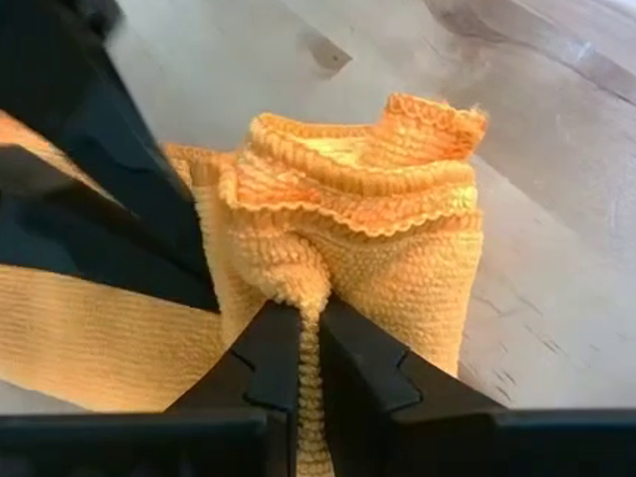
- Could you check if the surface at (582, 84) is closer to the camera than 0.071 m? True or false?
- False
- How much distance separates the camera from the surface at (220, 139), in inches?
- About 6.4 in
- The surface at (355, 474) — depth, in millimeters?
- About 72 mm
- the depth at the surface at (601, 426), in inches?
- About 1.5 in
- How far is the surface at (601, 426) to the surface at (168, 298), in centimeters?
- About 8.6 cm
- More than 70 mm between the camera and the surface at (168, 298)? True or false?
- True
